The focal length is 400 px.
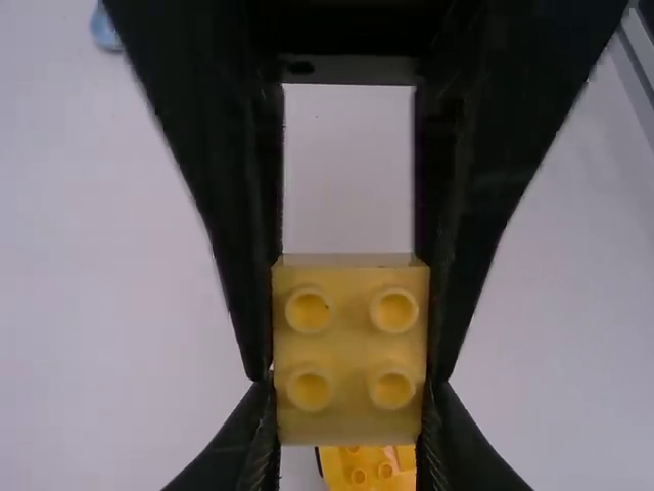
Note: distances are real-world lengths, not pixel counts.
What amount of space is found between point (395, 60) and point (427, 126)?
0.69 inches

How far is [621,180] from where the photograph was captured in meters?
0.327

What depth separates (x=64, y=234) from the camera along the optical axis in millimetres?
325

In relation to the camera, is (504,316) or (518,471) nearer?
(518,471)

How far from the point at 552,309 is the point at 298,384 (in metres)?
0.264

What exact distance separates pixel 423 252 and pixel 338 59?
0.051m

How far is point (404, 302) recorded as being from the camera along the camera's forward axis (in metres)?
0.077

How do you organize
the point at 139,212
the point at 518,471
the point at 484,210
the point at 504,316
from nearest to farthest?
the point at 484,210 → the point at 518,471 → the point at 504,316 → the point at 139,212

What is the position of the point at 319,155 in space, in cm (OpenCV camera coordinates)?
(-1.4, -8.1, 34.7)

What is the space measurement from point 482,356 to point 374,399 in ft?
0.731

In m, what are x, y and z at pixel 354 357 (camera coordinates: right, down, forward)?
(0.004, 0.021, 0.078)

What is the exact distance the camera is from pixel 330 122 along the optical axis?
363 mm

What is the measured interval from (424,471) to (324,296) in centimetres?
3.5

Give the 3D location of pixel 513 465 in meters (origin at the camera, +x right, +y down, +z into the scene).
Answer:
(0.110, 0.134, 0.244)

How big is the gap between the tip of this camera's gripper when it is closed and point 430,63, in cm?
8.2

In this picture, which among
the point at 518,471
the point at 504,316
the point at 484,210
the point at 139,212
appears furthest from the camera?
the point at 139,212

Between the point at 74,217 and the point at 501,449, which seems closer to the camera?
the point at 501,449

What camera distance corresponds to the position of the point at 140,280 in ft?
0.999

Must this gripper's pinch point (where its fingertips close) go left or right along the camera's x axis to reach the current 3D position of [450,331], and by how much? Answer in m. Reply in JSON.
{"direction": "right", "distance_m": 0.021}

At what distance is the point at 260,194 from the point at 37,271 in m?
0.331

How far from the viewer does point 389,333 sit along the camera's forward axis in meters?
0.077

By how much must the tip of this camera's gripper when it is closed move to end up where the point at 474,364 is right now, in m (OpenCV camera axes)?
(0.094, 0.044, 0.176)

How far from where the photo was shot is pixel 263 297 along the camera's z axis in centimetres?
7.2

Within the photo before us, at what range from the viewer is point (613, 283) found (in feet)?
0.954

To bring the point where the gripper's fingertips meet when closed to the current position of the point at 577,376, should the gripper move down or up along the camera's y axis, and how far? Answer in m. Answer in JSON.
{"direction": "down", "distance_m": 0.051}

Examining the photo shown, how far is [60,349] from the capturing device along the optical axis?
28.5cm
